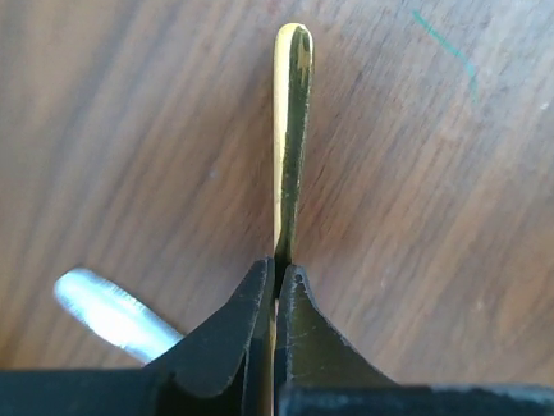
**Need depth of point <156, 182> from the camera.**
About 16.7 cm from the camera.

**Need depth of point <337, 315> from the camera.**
About 17.8 cm from the camera.

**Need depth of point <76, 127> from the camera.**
About 16.2 cm from the camera.

